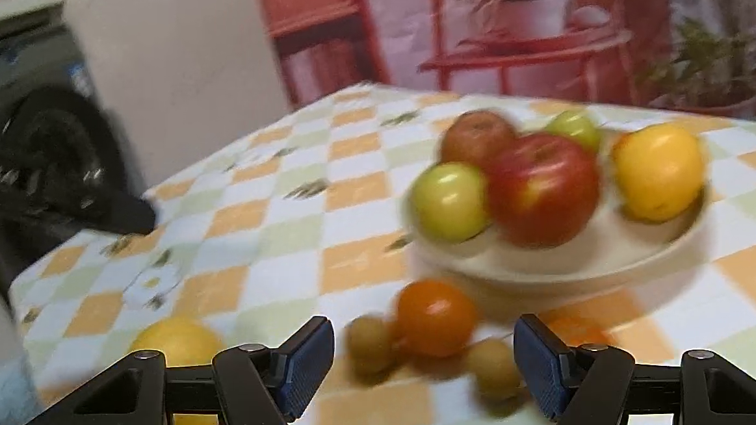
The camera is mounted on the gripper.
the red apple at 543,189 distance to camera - 24.1 cm.
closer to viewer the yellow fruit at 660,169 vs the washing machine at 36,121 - The yellow fruit.
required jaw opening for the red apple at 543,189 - 6.2 cm.
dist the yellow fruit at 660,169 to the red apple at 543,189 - 7.3 cm.
